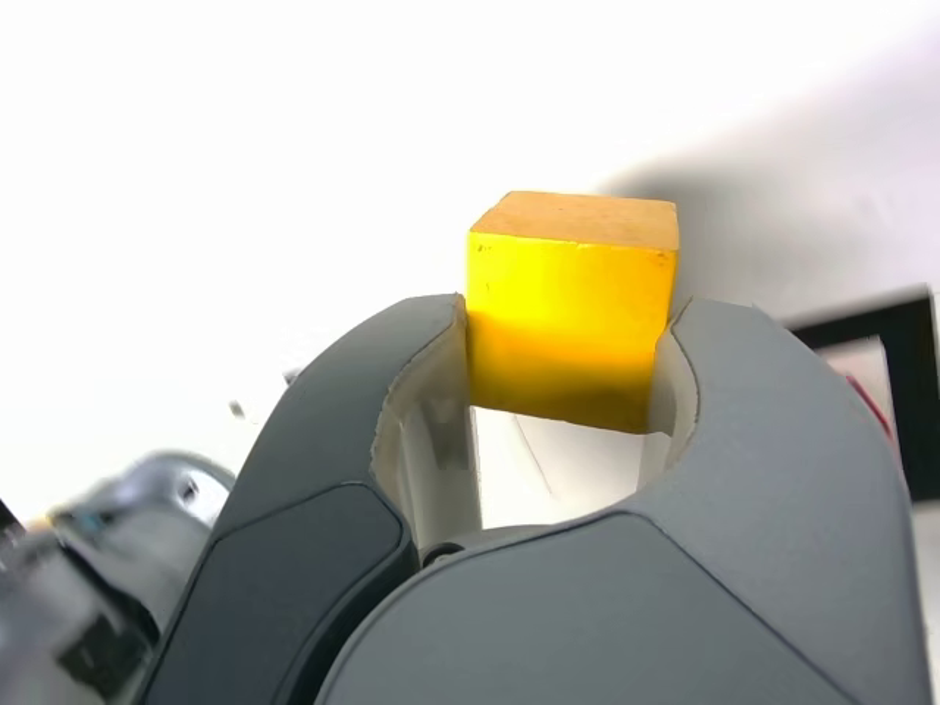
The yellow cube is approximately 3.8 cm in width.
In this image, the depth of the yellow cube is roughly 10.7 cm.
